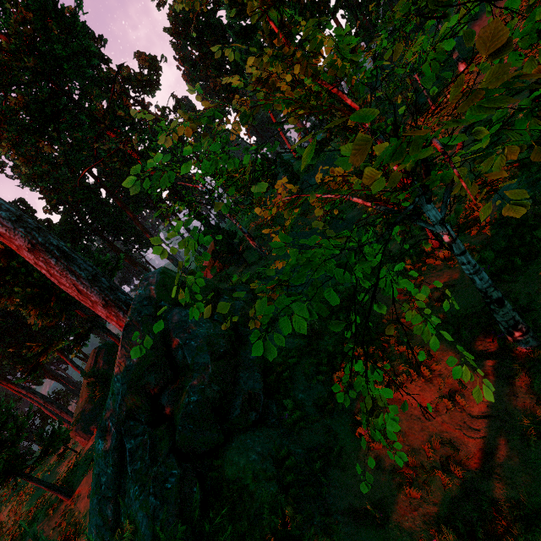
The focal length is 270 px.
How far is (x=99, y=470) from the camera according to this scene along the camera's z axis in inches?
299

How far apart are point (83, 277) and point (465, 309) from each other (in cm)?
1408

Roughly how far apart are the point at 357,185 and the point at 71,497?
787 inches

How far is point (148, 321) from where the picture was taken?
9.05 meters

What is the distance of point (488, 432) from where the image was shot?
4.75 meters

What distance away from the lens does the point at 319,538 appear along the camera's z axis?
15.8 feet

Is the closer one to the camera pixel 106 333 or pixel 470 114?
pixel 470 114

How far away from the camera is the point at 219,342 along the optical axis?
8430 millimetres

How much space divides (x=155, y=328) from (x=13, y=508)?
31114 millimetres

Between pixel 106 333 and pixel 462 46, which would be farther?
pixel 462 46

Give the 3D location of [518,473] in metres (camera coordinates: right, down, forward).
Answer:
(3.78, 3.10, 4.12)

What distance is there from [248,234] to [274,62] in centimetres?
1808

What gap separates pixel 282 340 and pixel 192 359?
20.3 ft

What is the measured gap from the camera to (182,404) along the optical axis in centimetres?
713

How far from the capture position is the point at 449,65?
2198 centimetres

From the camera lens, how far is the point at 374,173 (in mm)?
2312

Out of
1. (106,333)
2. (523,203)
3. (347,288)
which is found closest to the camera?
(523,203)

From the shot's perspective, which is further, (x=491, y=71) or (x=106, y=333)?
(x=106, y=333)

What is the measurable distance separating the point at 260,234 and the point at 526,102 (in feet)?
77.1

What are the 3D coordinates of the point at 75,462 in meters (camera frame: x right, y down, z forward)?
(-11.22, 11.07, 15.57)

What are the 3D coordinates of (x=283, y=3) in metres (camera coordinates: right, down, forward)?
(0.12, -2.41, 2.45)

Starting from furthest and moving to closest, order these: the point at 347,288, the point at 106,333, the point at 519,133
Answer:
1. the point at 106,333
2. the point at 347,288
3. the point at 519,133

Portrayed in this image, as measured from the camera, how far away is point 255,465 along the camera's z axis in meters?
6.16
